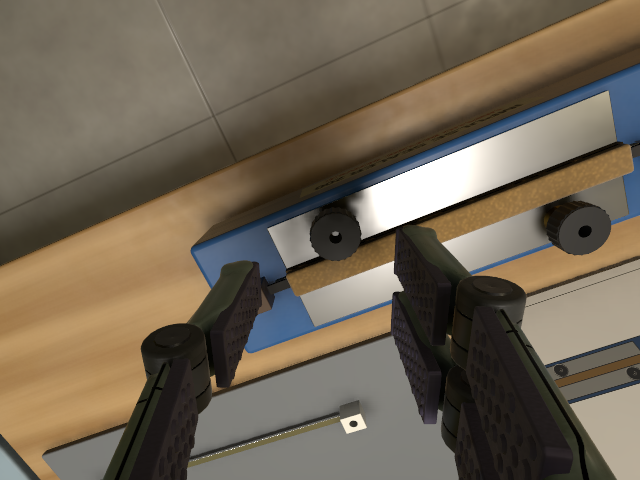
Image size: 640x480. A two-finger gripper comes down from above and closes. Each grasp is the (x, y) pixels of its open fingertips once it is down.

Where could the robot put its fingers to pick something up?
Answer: [[330, 419], [375, 405]]

